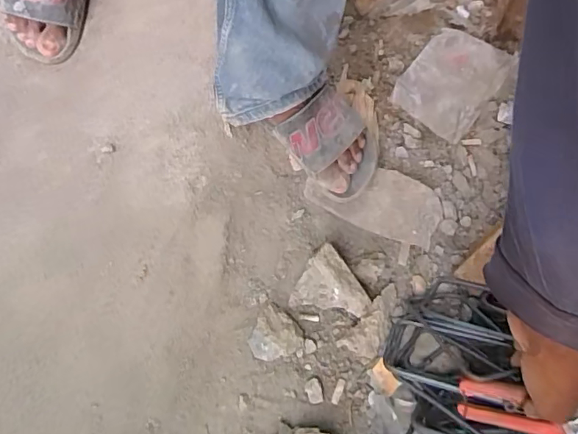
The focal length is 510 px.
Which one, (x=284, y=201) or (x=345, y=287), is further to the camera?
(x=284, y=201)

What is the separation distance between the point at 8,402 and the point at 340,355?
381mm

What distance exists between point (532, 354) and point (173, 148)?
499 millimetres

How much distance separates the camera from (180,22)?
30.80 inches

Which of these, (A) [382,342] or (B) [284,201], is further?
(B) [284,201]

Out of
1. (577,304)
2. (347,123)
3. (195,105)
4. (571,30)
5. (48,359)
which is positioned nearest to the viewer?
(571,30)

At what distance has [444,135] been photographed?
2.424 ft

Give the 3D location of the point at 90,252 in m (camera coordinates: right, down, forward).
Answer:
(-0.244, 0.044, 0.624)

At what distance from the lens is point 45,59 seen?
0.73m

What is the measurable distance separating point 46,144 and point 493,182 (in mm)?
618

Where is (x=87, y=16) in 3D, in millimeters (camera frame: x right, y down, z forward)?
(-304, -302, 763)

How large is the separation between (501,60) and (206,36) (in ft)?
1.48

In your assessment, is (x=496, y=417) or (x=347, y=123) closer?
(x=496, y=417)

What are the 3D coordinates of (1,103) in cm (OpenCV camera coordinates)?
(-40.7, -16.1, 71.5)

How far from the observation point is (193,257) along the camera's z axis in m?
0.64

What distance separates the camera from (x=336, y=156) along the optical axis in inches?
25.46

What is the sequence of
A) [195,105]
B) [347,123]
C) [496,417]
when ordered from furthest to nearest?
[195,105], [347,123], [496,417]

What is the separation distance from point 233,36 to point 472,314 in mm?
442

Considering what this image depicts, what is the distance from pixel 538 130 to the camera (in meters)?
0.25

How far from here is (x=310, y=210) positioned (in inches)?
27.12

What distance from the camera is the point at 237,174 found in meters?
0.70

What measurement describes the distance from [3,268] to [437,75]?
0.66m

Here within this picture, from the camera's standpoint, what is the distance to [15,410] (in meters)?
0.56
